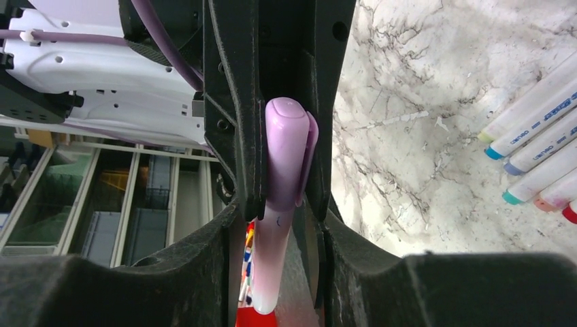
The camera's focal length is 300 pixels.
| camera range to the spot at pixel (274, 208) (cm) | 11.9 |
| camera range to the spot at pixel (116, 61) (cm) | 26.7 |
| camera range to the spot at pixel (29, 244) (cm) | 183.1 |
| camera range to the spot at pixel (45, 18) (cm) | 26.4 |
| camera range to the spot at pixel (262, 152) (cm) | 10.6 |
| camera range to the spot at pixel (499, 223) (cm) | 20.8 |
